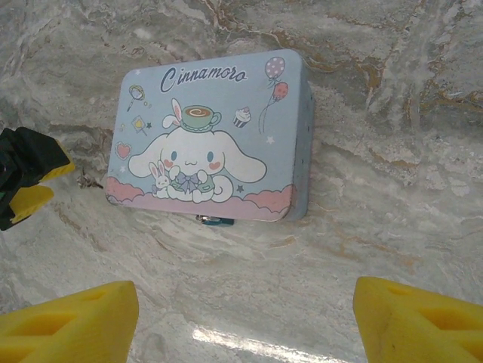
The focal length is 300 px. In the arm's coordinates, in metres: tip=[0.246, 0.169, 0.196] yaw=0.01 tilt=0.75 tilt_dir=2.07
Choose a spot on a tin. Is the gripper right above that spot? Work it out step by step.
Tin: pixel (219, 135)
Going straight down, the gripper lands at: (329, 260)
Gap right in the image ≈ -0.065 m
Gap up in the image ≈ 0.099 m
Image right, in the arm's axes = (cos(yaw), sin(yaw)) = (cos(0.01), sin(0.01)) = (1.000, 0.010)
Image up, in the arm's axes = (-sin(yaw), cos(yaw)) = (-0.010, 1.000)
Move = gap right · image right + gap up · image up = -0.065 · (1.000, 0.010) + 0.099 · (-0.010, 1.000) = (-0.066, 0.098) m
Goal = tip + move = (0.246, 0.169) + (-0.066, 0.098) = (0.180, 0.267) m
Distance to move = √((-0.066)² + 0.098²) = 0.118 m
Lined up (within 0.02 m)? 0.118 ≥ 0.02, so no
